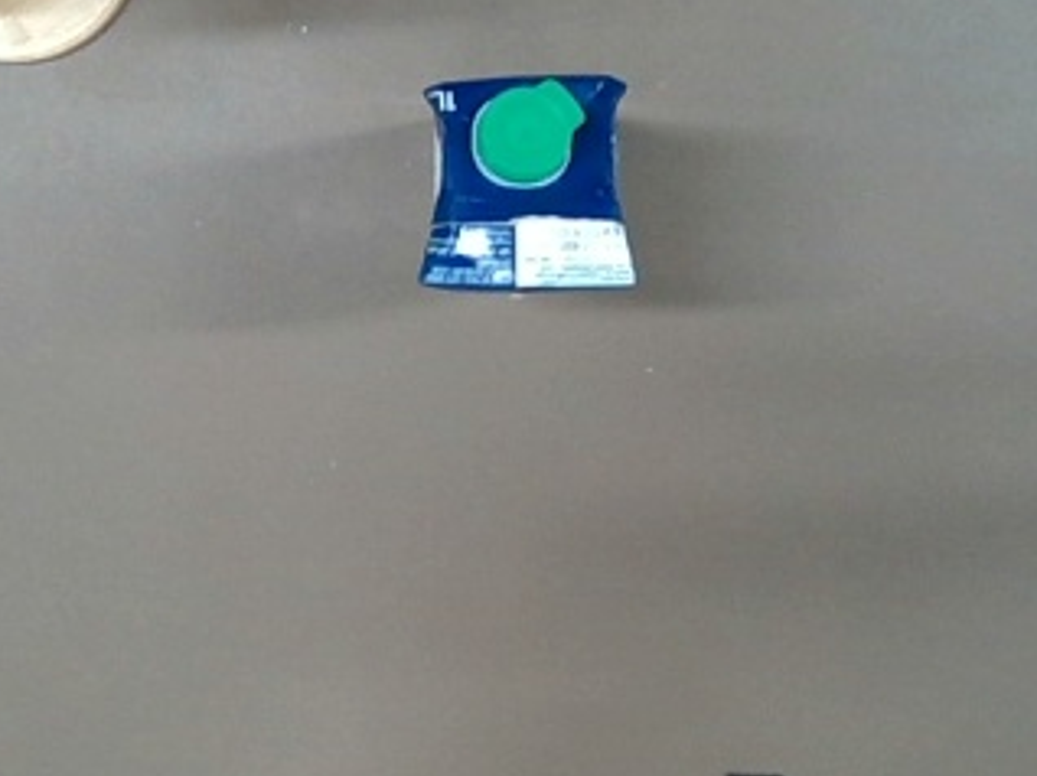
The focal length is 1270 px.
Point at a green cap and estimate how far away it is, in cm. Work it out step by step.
Position in the image: (529, 122)
Endpoints: (504, 185), (545, 79)
Apparent span = sqrt((545 - 504)^2 + (185 - 79)^2) = 114 px
Real span ≈ 3.8 cm
Distance from the camera = focal length * real span / apparent span = 1270 * 3.8 / 114 = 42.3 cm
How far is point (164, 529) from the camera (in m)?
0.647
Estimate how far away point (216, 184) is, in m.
0.621
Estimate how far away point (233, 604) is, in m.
0.652
